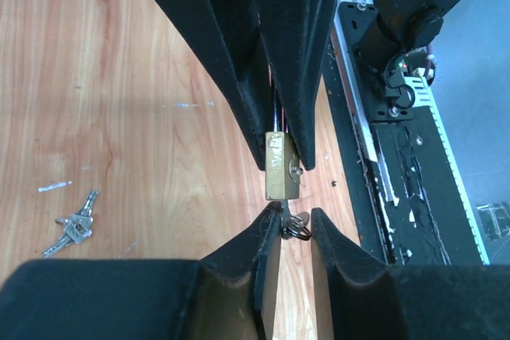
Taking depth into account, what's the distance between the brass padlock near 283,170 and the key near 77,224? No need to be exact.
25 cm

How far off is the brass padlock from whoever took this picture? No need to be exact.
11 cm

